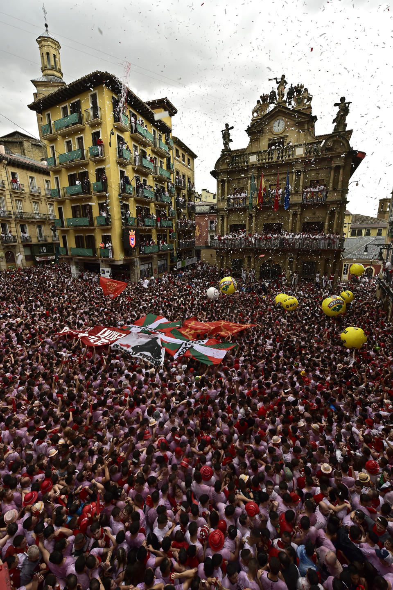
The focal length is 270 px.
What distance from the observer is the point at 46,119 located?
77.9 ft

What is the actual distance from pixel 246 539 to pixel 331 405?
4078 millimetres

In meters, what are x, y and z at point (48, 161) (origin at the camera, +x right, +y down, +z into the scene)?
(-13.20, -11.92, 23.70)

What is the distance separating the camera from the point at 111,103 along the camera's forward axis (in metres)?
20.4

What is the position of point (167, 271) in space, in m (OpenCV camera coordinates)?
(-3.38, -2.76, 31.16)

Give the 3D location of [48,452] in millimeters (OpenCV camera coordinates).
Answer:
(-2889, 3073, 5176)

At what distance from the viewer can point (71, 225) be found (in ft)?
76.6

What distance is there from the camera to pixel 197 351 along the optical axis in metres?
8.97

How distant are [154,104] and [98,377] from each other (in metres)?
29.1

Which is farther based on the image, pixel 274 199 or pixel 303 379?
pixel 274 199

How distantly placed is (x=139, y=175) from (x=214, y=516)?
2591 centimetres

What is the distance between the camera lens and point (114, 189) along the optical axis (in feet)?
69.8

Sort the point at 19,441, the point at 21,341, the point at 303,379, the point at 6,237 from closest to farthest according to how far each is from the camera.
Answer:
the point at 19,441 < the point at 303,379 < the point at 21,341 < the point at 6,237

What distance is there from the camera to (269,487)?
4.39 m

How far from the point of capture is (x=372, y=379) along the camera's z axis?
7629 mm

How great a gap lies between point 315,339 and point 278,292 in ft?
28.8

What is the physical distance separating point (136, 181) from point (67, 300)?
13.7 metres

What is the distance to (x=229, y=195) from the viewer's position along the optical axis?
28250 mm

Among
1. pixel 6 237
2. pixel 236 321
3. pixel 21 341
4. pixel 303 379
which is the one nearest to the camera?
pixel 303 379

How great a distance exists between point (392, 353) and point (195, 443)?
8219 mm

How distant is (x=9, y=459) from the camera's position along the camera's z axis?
5.00m

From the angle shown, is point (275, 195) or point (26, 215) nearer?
point (275, 195)

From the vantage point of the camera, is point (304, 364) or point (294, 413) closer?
point (294, 413)
